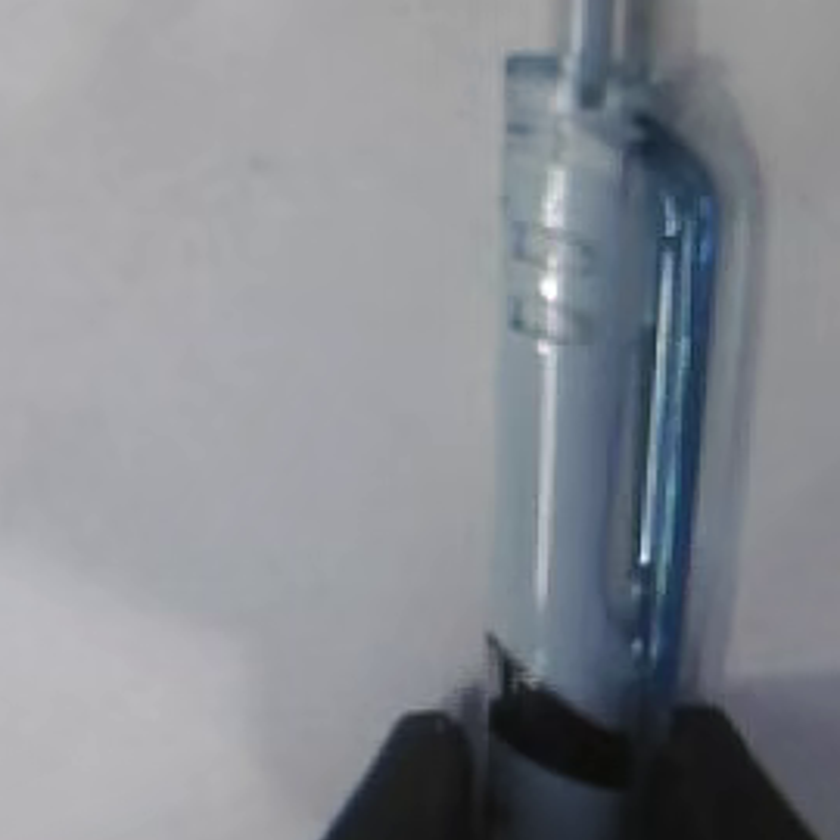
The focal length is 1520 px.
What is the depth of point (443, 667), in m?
0.121
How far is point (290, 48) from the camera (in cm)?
11.4
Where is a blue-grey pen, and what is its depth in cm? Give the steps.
Location: (608, 200)
Endpoints: (496, 542), (692, 549)
Apparent span = √((692 − 496)² + (549 − 542)²) = 196 px
Actual span ≈ 1.4 cm
Depth = focal length × actual span ÷ apparent span = 1520 × 1.4 ÷ 196 = 10.9 cm
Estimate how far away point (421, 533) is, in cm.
12.0
